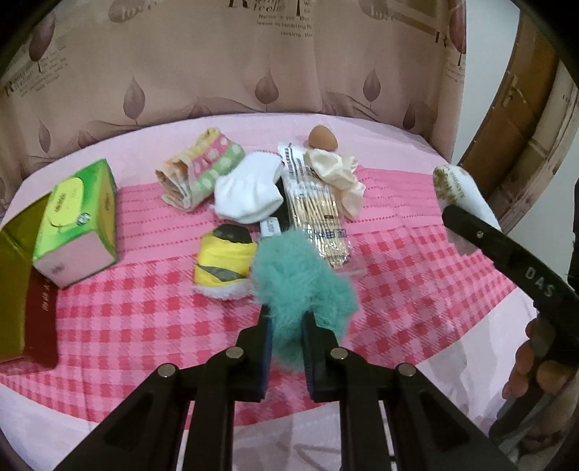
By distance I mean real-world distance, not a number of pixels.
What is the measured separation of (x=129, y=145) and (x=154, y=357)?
381 mm

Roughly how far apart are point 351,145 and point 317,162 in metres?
0.201

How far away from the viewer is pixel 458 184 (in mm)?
121

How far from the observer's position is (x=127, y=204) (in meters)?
0.232

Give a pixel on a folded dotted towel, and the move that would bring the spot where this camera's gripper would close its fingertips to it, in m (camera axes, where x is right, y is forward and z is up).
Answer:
[199,170], offset (-0.097, 0.095, 0.123)

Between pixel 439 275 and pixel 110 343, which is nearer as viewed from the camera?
pixel 110 343

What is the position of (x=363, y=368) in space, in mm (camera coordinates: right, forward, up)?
(27, 65, -41)

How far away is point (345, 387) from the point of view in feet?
0.196

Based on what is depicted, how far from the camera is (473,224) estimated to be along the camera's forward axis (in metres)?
0.111

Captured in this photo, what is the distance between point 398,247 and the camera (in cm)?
24.6

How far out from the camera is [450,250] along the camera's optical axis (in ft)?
0.857

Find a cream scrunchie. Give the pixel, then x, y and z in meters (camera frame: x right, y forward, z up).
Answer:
(337, 174), at (0.056, 0.230, 0.082)

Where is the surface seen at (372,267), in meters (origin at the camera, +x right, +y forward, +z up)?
(0.093, 0.226, -0.020)

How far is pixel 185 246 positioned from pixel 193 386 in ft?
0.566

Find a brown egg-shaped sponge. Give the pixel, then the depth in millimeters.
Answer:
[322,138], 332 millimeters

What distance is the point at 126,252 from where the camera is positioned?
0.641 feet

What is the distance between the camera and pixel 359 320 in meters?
0.189

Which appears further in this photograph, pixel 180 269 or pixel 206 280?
pixel 180 269

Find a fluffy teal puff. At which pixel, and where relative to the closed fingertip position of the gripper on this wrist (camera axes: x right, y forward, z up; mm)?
(304,286), offset (10, -11, 14)

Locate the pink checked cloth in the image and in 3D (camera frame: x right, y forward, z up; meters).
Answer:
[145,326], at (-0.124, 0.159, -0.068)

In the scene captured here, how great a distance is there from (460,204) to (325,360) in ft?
0.470

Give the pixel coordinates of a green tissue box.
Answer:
[78, 221]

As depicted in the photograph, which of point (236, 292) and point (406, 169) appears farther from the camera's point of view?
point (406, 169)
